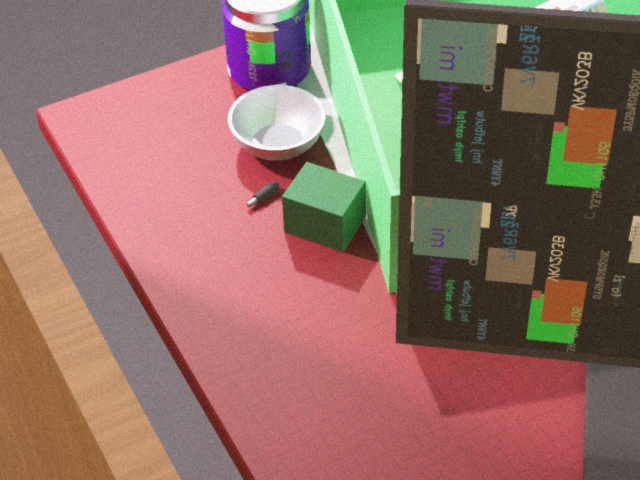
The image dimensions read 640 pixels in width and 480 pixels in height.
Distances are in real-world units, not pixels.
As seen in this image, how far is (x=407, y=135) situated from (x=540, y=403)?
0.32 m

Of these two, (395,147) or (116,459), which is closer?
(116,459)

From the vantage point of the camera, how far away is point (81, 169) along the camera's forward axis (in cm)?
137.5

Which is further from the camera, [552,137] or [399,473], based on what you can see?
[399,473]

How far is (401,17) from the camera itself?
1.52 metres

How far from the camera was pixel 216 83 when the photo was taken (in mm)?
1458

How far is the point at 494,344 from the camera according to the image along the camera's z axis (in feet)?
3.60

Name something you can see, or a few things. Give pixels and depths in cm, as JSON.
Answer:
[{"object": "plug", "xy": [263, 193], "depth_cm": 133.4}]

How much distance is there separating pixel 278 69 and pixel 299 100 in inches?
1.68

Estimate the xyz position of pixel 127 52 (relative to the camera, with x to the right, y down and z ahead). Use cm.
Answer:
(-34.1, -33.2, 253.9)

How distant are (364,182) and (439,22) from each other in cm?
41.5

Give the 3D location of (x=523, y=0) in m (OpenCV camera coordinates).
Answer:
(0.218, -0.257, 1.537)

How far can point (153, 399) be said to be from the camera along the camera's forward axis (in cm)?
201.0

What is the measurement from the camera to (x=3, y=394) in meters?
0.85

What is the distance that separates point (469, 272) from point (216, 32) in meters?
1.61

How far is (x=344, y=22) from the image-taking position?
59.74 inches

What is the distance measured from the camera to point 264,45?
4.575 ft

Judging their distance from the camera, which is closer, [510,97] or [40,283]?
[40,283]
